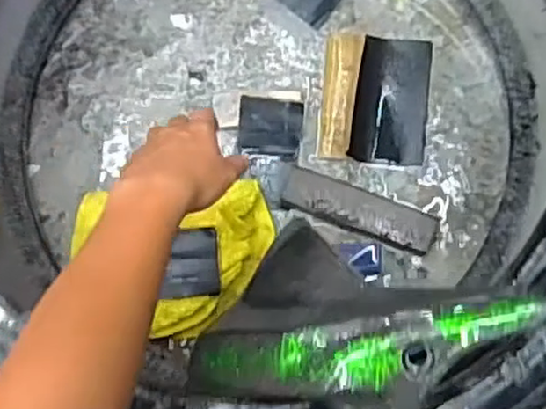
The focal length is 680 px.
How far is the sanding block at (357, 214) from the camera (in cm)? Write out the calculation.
Edges: (277, 181), (435, 240)
True span ≈ 17.9 cm
Span in the image = sqrt((435 - 277)^2 + (240 - 181)^2) = 169 px
Depth = focal length * true span / span in the image = 680 * 17.9 / 169 = 72.0 cm
